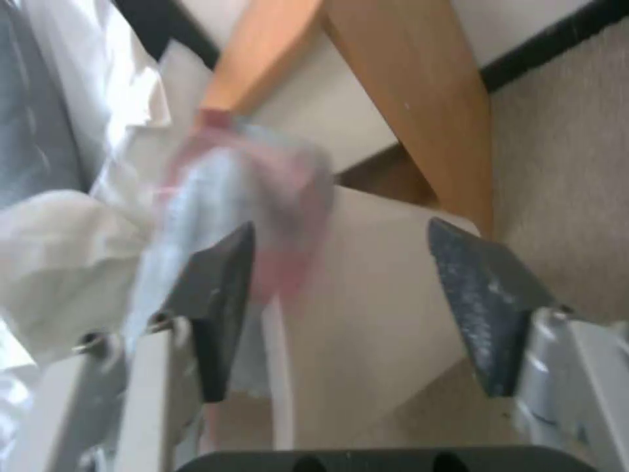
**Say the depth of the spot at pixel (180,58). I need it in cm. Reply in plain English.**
Along the camera's viewing axis, the spot at pixel (180,58) is 73.9cm out.

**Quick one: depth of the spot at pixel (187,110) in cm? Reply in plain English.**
From where the picture was taken, the spot at pixel (187,110) is about 69.6cm away.

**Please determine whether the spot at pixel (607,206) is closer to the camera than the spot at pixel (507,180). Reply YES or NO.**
YES

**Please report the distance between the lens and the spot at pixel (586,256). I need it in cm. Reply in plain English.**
In camera coordinates, the spot at pixel (586,256) has a depth of 45.8cm.

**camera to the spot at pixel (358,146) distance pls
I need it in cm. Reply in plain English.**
The depth of the spot at pixel (358,146) is 43.8cm.

